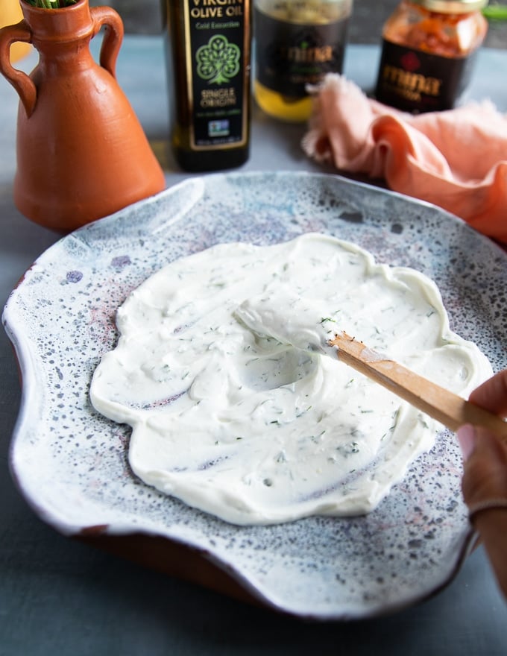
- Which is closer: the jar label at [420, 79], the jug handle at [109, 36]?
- The jug handle.
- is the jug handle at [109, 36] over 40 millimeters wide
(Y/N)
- N.
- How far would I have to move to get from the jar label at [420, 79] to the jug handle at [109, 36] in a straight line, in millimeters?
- Approximately 272 millimeters.
